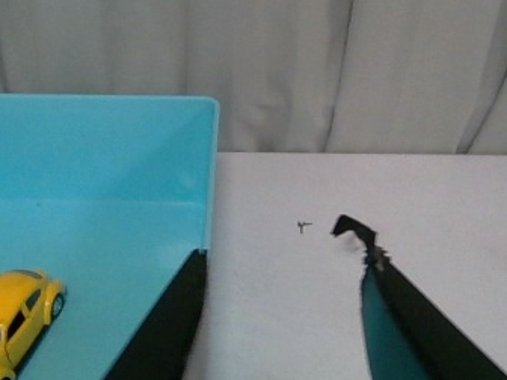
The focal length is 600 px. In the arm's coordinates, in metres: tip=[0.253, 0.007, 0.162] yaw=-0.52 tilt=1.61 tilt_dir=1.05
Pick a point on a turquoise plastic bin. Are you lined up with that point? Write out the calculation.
Turquoise plastic bin: pixel (85, 189)
Going straight down, the gripper lands: below the image
Offset right in the image ~ -0.119 m
Offset up in the image ~ 0.354 m
Image right, in the arm's axes = (cos(yaw), sin(yaw)) = (cos(-0.52), sin(-0.52)) = (0.868, -0.497)
Image up, in the arm's axes = (-sin(yaw), cos(yaw)) = (0.497, 0.868)
Move = offset right * image right + offset up * image up = -0.119 * (0.868, -0.497) + 0.354 * (0.497, 0.868) = (0.073, 0.366) m
Goal = tip + move = (0.253, 0.007) + (0.073, 0.366) = (0.326, 0.373) m
Length of the move = sqrt(0.073**2 + 0.366**2) = 0.373 m
Lined up (within 0.02 m)? 0.373 >= 0.02, so no
